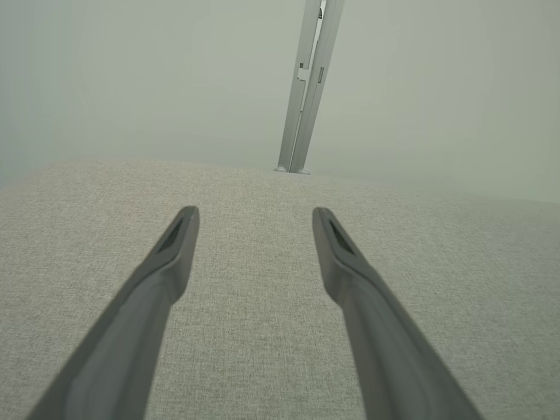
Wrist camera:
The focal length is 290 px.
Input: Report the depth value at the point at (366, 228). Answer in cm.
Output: Approximately 34.8 cm.
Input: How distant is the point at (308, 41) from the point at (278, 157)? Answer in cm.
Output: Approximately 28.1 cm.
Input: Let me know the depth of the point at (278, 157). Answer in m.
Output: Approximately 0.770 m.
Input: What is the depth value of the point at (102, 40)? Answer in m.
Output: Approximately 0.576 m.
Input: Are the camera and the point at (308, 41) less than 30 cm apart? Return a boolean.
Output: False
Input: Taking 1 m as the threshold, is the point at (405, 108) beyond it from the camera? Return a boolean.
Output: False
